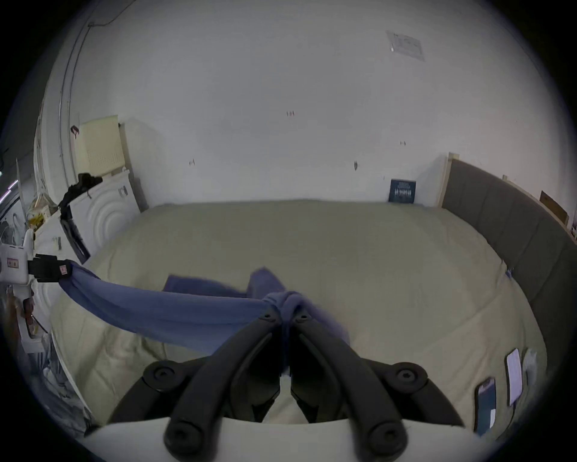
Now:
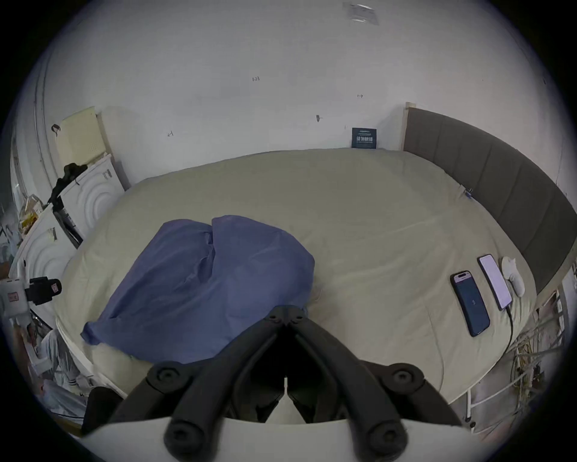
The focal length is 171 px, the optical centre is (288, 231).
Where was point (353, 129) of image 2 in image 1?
[392, 181]
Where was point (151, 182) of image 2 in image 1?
[167, 210]
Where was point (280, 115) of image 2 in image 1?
[315, 158]
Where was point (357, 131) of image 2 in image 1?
[395, 184]
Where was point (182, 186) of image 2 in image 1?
[196, 230]
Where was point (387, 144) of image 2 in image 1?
[425, 199]
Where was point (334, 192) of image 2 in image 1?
[376, 282]
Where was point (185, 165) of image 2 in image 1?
[205, 198]
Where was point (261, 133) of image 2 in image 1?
[292, 176]
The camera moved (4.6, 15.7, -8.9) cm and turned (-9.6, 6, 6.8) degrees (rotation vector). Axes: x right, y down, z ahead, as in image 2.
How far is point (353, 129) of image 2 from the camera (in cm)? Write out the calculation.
Match in image 1: (392, 181)
Lens distortion: too large to triangulate
Estimated depth ≈ 90.5 cm
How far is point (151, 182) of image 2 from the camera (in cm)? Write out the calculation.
Match in image 1: (167, 210)
Lens distortion: too large to triangulate
Estimated depth ≈ 89.9 cm
